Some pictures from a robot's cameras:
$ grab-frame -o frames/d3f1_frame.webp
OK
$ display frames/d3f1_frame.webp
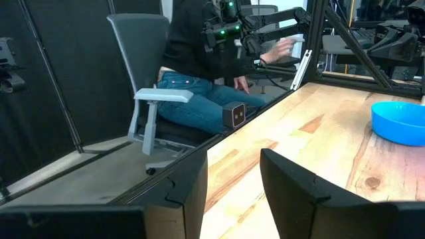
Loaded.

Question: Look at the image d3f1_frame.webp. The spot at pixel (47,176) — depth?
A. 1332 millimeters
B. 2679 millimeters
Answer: A

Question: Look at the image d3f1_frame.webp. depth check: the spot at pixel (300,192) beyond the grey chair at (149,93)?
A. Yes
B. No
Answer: B

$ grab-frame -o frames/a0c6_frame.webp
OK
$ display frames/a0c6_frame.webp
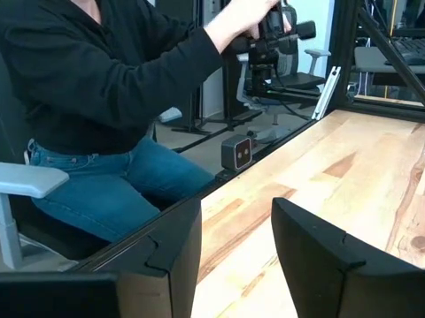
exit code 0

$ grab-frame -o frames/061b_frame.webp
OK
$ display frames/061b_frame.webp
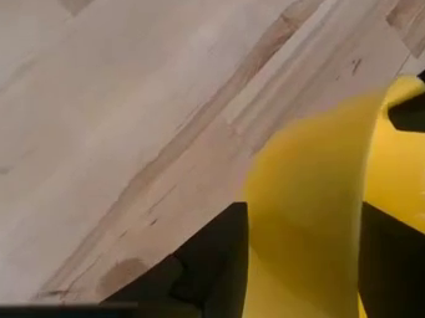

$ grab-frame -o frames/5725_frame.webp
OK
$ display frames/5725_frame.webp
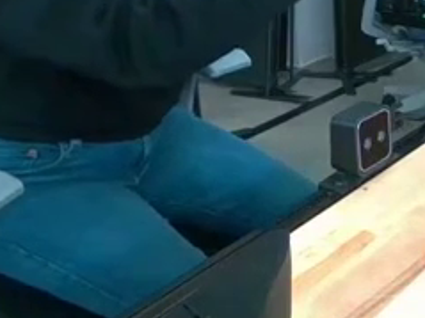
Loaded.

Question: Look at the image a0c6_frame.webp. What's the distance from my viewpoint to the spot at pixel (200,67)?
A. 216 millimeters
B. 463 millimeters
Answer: B

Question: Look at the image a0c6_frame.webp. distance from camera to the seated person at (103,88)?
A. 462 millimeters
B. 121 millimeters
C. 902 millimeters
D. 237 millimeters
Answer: A

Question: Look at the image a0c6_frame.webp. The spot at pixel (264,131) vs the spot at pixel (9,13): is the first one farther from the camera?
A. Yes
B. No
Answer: A

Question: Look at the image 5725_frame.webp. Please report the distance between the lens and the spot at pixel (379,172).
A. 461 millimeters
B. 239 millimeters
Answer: A

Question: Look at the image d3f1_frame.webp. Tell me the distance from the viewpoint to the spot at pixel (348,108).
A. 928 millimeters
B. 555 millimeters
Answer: B

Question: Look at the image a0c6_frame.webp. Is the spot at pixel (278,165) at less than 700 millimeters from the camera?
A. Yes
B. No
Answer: A

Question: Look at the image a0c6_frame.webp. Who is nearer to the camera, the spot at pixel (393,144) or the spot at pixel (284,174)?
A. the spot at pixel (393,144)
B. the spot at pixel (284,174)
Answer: B

